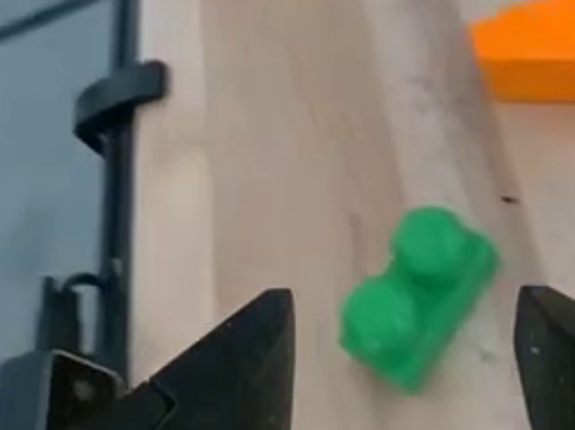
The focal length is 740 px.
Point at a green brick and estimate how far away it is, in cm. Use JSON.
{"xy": [413, 300], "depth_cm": 26.1}
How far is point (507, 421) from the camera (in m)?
0.257
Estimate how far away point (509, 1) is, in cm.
35.0
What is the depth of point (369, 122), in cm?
34.5
